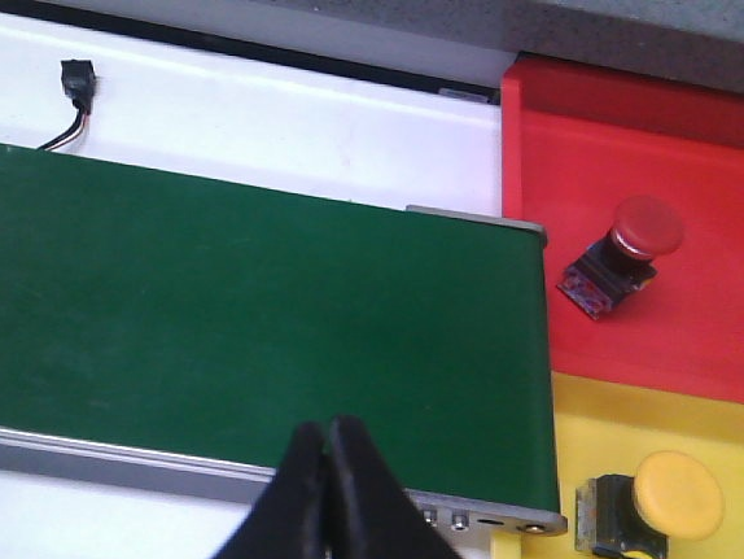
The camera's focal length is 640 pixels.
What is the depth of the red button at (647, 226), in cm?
32.9
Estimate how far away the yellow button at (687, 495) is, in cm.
27.2
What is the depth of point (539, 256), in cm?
34.0
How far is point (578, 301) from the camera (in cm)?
40.2
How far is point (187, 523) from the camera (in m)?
0.321
